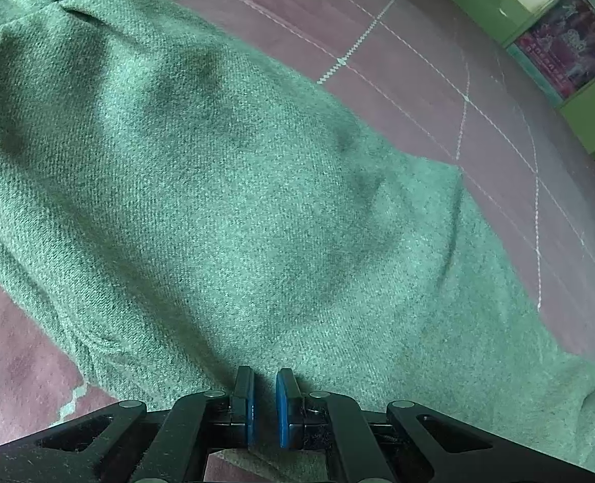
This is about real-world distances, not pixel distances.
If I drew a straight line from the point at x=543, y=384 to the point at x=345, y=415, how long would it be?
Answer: 302 mm
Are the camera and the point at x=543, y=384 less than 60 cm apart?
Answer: yes
